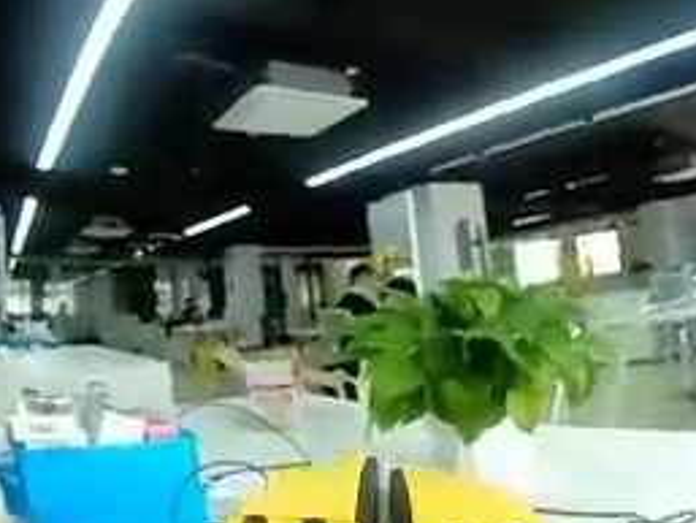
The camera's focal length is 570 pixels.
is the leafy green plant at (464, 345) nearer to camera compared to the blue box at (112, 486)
No.

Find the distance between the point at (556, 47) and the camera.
354.5cm.

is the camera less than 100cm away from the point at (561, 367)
Yes.

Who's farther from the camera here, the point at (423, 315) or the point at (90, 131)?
The point at (90, 131).

